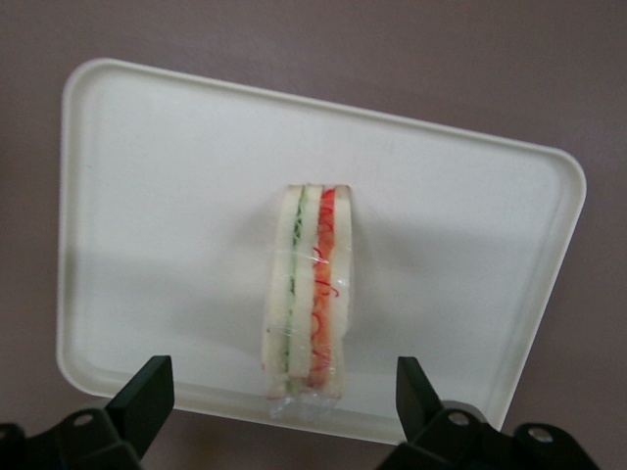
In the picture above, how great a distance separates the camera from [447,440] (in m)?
0.095

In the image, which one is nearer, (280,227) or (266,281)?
(280,227)

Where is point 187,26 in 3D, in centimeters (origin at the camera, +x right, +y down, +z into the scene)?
(-9.0, -14.9, 26.4)

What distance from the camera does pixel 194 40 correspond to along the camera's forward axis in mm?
266

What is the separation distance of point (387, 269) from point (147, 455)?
0.278m

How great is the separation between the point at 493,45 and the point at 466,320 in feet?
0.684

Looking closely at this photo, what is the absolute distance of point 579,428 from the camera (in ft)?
1.101

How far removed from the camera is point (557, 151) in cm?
27.7

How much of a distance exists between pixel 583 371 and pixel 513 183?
17.8 cm

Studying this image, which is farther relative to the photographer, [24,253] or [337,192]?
[24,253]

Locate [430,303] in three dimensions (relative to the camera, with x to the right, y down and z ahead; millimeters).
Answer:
(93, 51, 309)

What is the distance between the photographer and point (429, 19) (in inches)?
10.26

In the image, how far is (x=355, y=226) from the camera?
0.964 ft

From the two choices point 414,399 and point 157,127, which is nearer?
point 414,399

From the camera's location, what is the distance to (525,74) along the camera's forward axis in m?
0.268

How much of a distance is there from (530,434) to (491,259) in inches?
8.80

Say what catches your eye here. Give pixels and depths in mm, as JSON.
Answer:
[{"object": "tray", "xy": [147, 196], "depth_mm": 290}, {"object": "sandwich", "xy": [309, 290], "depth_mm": 238}]

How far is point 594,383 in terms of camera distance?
32.5 cm
